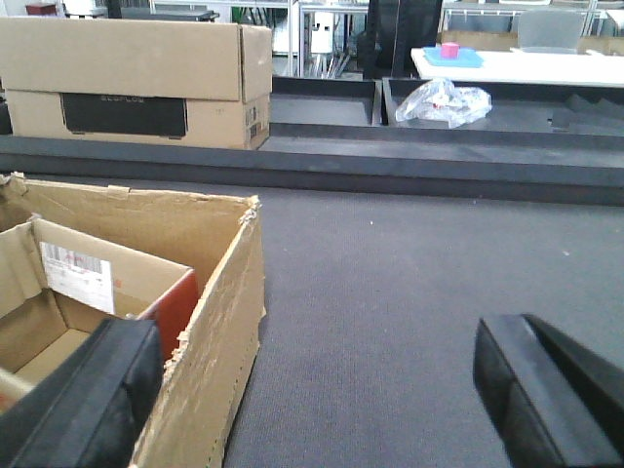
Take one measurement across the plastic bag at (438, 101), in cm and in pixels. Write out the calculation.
Actual size ≈ 26.2 cm
Endpoints: (407, 97), (490, 109)
Apparent size = √((490 − 407)² + (109 − 97)²) = 84 px
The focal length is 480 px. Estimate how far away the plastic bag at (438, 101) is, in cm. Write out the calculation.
Distance from the camera = focal length × actual size / apparent size = 480 × 26.2 / 84 = 149.7 cm
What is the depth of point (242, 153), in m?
0.884
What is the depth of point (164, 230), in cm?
50.8
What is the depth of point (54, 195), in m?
0.508
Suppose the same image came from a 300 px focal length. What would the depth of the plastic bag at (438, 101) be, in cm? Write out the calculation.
Distance from the camera = focal length × actual size / apparent size = 300 × 26.2 / 84 = 93.6 cm
